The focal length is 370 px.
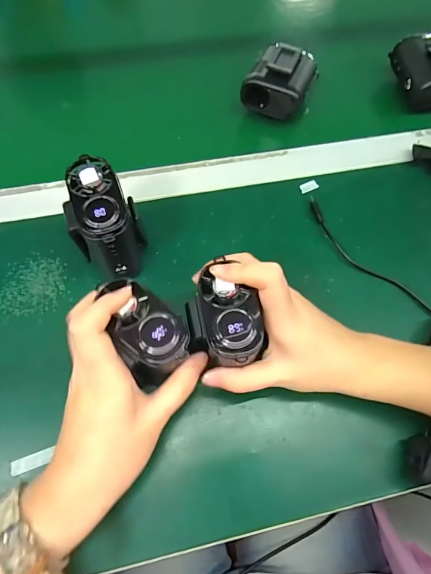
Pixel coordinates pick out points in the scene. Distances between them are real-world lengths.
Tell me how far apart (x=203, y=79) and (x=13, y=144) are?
391 millimetres

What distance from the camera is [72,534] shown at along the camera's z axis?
0.213 meters

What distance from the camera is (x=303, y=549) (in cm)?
38.7

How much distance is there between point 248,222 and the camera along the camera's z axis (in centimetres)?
36.8

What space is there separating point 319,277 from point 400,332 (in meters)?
0.084

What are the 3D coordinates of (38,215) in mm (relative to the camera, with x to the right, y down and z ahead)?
(-173, -70, 365)

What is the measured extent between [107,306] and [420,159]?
1.196 feet

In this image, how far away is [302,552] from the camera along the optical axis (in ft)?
1.266

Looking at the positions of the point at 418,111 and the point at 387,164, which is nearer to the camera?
the point at 387,164

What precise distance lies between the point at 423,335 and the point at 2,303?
36.8cm

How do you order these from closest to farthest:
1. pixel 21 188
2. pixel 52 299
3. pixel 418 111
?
pixel 52 299 → pixel 21 188 → pixel 418 111

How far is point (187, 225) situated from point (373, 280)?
0.183 m

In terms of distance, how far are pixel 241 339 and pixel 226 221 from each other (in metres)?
0.164

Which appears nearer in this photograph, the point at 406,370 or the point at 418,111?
the point at 406,370

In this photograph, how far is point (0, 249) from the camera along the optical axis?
34.6 cm

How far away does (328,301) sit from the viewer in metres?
0.337

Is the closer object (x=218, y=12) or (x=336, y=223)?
(x=336, y=223)

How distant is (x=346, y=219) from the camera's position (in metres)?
0.379

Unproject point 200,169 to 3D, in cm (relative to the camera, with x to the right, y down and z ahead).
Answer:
(-1.5, -12.3, 39.1)

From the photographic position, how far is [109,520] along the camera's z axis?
10.06 inches

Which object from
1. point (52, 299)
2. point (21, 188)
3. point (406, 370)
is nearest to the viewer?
point (406, 370)

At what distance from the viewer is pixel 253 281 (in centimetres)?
24.0

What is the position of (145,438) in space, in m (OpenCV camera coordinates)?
(-0.044, 0.095, 0.235)
